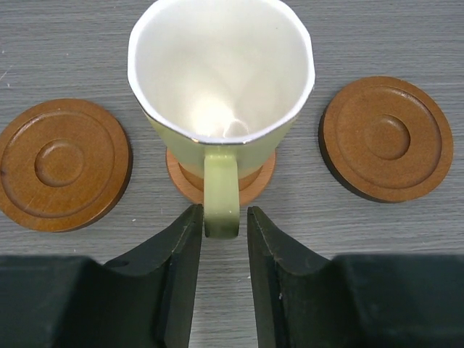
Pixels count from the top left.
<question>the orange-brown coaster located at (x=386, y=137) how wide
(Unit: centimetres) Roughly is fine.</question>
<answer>11 centimetres.</answer>
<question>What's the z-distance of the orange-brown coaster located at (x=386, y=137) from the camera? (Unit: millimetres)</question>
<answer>238 millimetres.</answer>
